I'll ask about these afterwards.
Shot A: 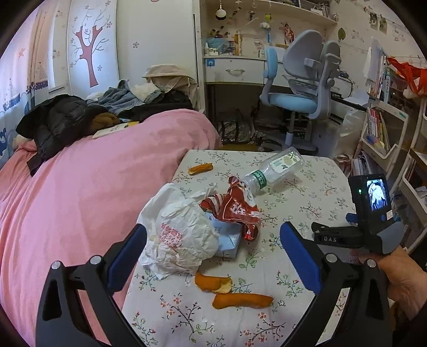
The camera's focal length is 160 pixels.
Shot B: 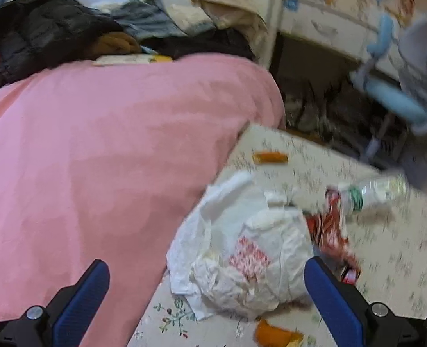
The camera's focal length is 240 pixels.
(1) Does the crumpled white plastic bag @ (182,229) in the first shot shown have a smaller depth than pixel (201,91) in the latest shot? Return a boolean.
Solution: true
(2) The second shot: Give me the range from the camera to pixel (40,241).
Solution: 0.175 m
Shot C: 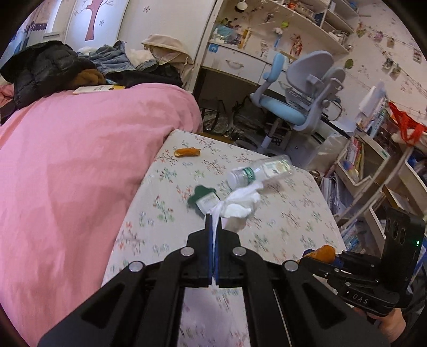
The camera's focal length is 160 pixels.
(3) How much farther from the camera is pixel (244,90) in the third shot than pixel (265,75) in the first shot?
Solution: 0.745 m
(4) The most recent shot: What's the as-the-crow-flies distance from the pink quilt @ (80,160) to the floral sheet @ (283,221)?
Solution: 0.400 m
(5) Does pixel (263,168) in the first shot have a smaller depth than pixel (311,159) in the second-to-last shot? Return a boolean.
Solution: true
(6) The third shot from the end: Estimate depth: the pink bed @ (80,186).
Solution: 0.287 m
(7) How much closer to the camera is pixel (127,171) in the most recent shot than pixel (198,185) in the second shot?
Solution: 0.052 m
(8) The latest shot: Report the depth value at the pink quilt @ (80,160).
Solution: 0.202 m
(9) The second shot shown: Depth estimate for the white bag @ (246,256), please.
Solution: 0.178 m
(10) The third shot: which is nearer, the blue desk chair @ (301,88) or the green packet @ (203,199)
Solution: the green packet
